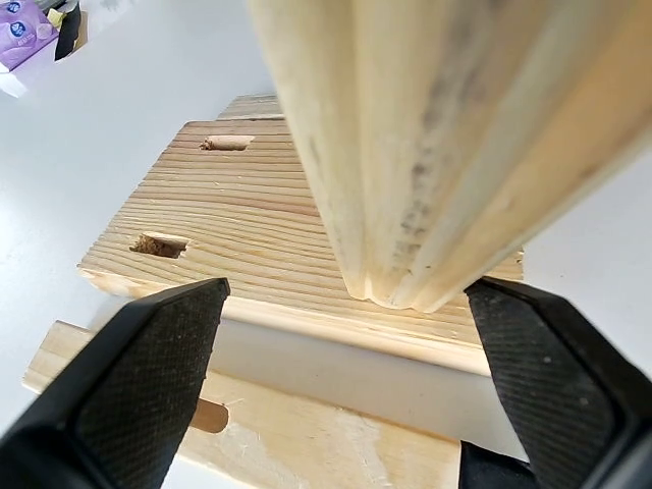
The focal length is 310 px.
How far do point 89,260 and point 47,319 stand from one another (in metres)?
0.061

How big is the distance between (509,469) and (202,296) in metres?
0.110

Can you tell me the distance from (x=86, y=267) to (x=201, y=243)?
70mm

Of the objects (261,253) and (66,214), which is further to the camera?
(66,214)

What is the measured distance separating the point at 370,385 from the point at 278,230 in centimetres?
8.8

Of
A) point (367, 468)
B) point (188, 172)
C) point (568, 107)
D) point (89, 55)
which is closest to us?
point (568, 107)

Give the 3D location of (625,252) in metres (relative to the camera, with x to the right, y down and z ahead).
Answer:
(0.135, -0.006, 0.144)

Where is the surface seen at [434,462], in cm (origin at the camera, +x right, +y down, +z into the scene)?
(3.3, 6.6, 10.3)

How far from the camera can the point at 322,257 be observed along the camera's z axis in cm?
14.9

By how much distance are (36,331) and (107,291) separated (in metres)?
0.053

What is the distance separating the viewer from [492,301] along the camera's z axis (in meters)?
0.079

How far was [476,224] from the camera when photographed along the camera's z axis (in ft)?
0.219

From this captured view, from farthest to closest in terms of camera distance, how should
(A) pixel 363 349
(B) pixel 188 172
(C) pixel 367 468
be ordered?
(B) pixel 188 172
(A) pixel 363 349
(C) pixel 367 468

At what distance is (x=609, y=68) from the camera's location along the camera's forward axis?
40mm

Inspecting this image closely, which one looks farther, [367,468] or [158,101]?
[158,101]

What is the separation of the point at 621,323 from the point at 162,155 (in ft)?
0.918

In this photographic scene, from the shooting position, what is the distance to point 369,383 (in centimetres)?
13.7

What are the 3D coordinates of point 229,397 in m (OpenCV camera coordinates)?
(-0.043, 0.055, 0.127)

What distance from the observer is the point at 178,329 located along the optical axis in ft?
0.237

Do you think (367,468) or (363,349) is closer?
(367,468)

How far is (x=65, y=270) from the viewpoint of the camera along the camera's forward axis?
0.219 m

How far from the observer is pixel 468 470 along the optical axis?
0.334 ft

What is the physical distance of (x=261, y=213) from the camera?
0.561 ft
